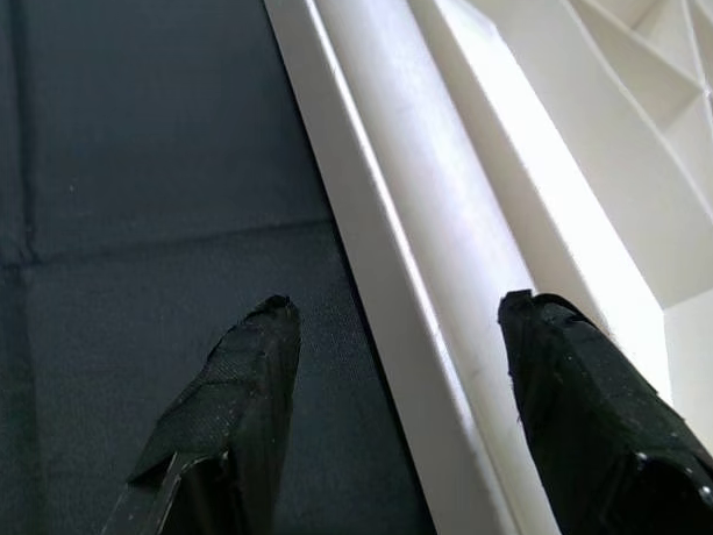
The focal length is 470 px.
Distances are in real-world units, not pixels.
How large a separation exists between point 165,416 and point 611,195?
0.225 m

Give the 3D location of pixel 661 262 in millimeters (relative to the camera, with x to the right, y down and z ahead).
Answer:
(143, -3, 219)

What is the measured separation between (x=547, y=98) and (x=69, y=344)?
0.235 metres

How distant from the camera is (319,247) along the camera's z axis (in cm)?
16.9

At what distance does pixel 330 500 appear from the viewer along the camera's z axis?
13.3cm

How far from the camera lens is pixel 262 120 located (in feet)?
0.623

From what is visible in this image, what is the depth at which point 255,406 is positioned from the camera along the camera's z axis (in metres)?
0.068

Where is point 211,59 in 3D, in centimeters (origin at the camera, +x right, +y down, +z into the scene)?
(-6.2, -8.8, 19.9)

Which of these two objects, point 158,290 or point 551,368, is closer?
point 551,368

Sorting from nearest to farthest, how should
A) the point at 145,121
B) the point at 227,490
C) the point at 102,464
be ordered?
the point at 227,490, the point at 102,464, the point at 145,121

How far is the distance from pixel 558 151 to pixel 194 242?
0.174 m

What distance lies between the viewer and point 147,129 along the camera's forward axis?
6.86 inches

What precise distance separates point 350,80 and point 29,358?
130 millimetres

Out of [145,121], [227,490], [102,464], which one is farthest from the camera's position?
[145,121]

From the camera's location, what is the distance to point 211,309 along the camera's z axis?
0.150m

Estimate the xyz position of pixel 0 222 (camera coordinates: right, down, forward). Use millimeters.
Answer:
(-109, -14, 144)

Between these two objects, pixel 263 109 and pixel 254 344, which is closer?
pixel 254 344

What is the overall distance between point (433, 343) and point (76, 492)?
0.099 m

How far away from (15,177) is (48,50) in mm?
60

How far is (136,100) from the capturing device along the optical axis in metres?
0.179

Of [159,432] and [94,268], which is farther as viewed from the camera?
[94,268]

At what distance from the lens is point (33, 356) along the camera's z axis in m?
0.130

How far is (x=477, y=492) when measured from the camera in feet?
0.365
